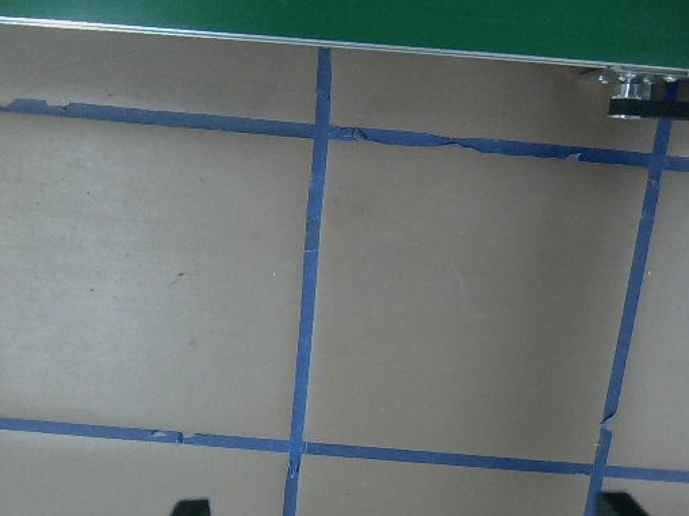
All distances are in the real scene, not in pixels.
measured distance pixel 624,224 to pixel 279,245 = 25 cm
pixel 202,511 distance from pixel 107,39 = 38 cm
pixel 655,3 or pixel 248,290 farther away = Pixel 248,290
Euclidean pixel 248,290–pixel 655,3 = 32 cm
